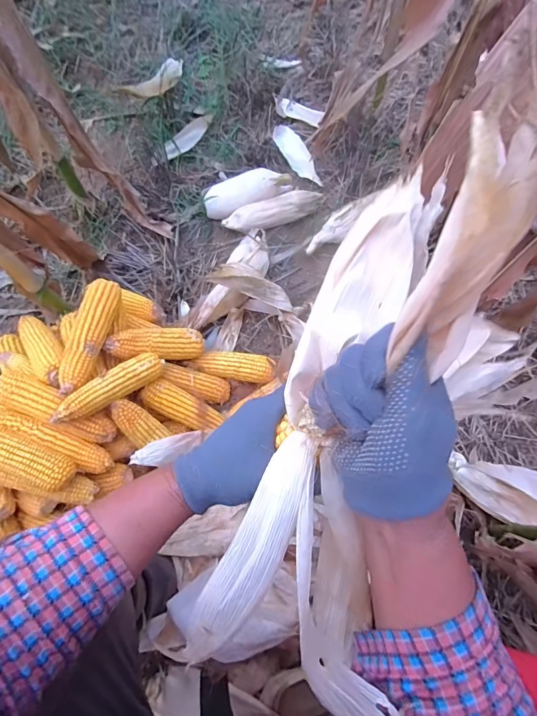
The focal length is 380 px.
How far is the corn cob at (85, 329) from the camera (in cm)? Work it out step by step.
Edges: (109, 281), (66, 394)
True size ≈ 21.6 cm
Apparent size = √((109 - 66)² + (394 - 281)²) = 121 px
Depth = focal length · true size / apparent size = 380 · 21.6 / 121 = 67.8 cm
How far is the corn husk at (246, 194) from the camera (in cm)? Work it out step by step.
Edges: (205, 212), (289, 175)
True size ≈ 23.8 cm
Apparent size = √((289 - 205)² + (212 - 175)²) = 92 px
Depth = focal length · true size / apparent size = 380 · 23.8 / 92 = 98.3 cm
